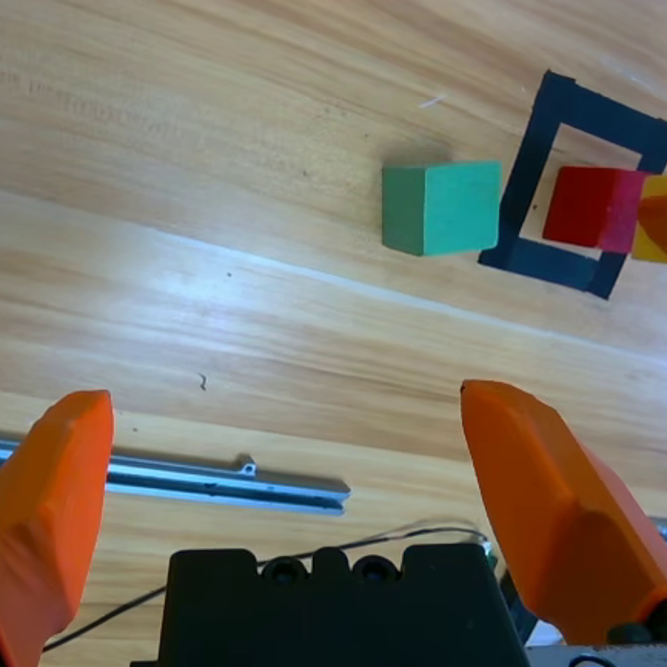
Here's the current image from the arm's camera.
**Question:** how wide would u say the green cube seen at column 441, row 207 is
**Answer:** 55 mm.

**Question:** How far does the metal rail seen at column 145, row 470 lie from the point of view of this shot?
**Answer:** 311 mm.

